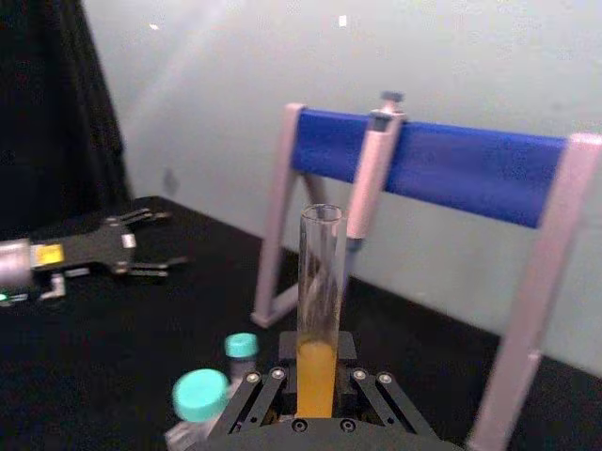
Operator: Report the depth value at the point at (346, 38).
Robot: 0.464 meters from the camera.
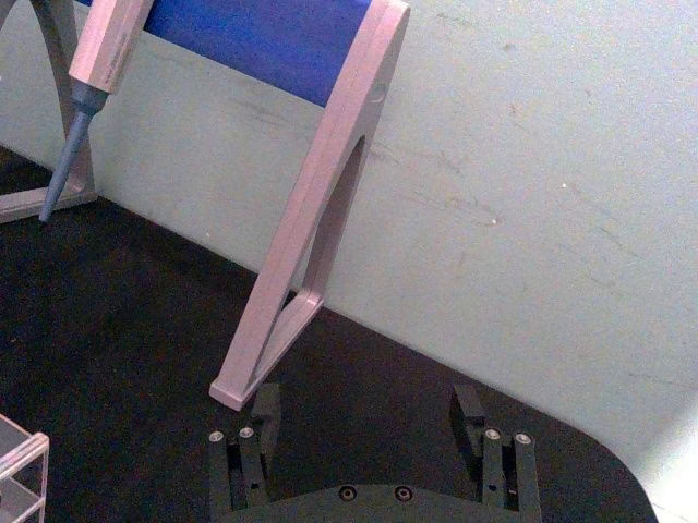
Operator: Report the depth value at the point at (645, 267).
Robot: 0.362 meters from the camera.
